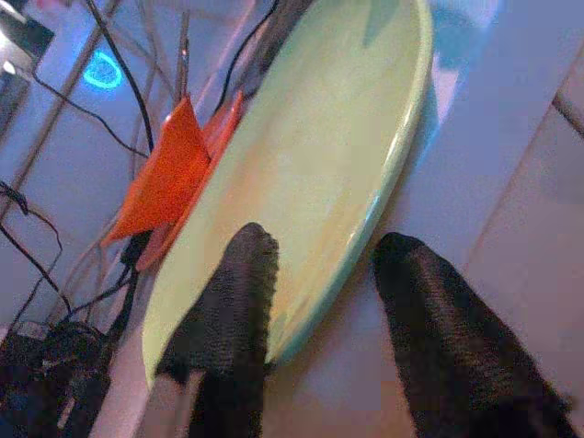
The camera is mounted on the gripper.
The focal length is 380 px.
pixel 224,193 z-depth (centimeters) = 26.8
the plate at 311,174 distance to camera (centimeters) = 16.0
